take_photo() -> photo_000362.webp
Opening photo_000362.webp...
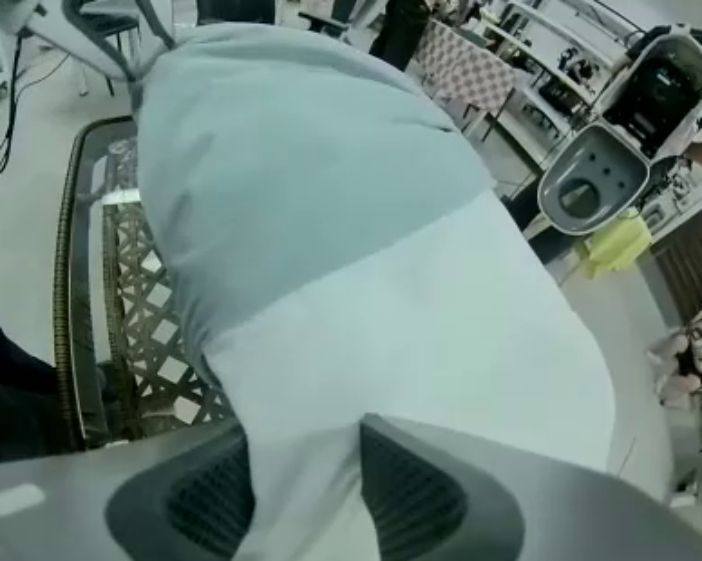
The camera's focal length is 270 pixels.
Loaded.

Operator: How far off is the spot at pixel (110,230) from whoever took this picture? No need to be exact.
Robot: Roughly 0.24 metres.
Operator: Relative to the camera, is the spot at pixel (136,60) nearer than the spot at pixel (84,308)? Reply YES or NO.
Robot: YES
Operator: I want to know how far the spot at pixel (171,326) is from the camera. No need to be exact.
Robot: Its depth is about 0.23 metres.
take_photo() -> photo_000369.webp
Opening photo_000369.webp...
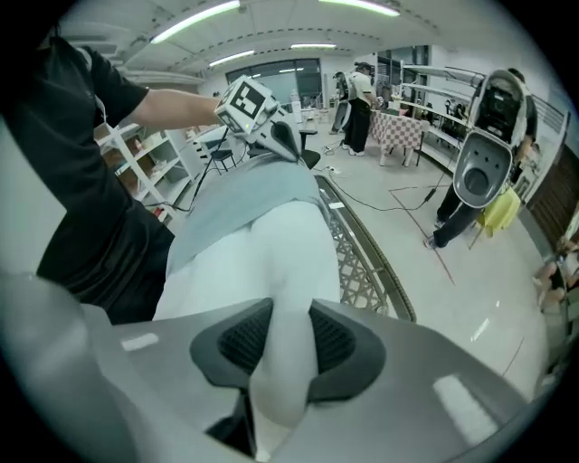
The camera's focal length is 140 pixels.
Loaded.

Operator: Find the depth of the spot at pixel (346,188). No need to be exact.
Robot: 1.57 metres or so.
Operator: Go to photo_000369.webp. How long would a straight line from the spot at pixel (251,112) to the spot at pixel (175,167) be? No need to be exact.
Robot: That's roughly 2.96 metres.
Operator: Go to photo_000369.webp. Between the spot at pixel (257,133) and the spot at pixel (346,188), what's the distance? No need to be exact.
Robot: The distance is about 1.58 metres.
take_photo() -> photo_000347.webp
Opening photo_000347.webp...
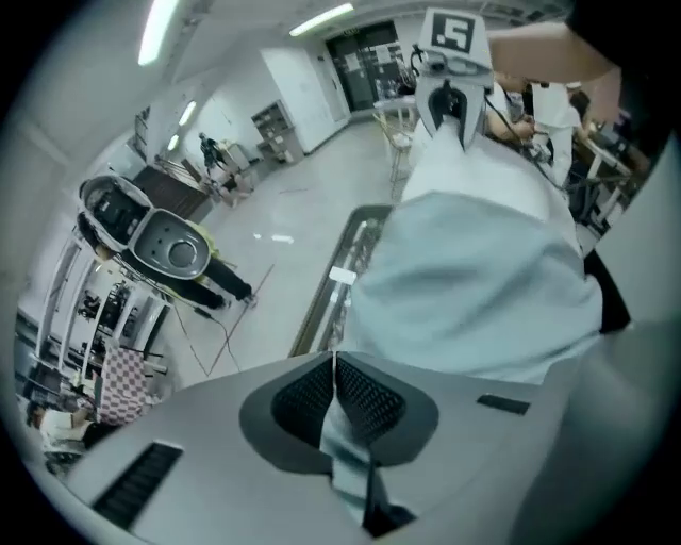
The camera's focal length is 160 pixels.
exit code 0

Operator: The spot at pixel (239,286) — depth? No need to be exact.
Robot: Roughly 1.16 metres from the viewpoint.
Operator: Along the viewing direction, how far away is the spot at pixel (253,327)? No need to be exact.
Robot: Somewhere near 1.19 metres.
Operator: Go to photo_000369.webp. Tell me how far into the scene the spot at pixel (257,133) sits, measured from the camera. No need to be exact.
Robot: The spot at pixel (257,133) sits about 0.23 metres away.
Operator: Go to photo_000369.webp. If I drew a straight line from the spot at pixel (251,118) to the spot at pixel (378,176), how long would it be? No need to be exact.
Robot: Estimated: 2.05 metres.
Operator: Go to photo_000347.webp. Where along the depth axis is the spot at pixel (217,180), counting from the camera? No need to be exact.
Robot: I'd say 2.42 metres.
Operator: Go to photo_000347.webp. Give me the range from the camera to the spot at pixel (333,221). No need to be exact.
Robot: Roughly 1.54 metres from the viewpoint.
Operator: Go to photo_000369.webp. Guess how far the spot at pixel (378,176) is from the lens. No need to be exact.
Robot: I'd estimate 1.64 metres.
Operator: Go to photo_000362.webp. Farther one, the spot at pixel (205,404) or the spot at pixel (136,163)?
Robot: The spot at pixel (136,163) is the farther one.
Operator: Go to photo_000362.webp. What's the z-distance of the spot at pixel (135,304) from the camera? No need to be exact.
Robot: Roughly 0.22 metres from the viewpoint.
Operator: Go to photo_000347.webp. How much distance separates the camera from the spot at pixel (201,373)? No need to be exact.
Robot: 1.08 metres or so.
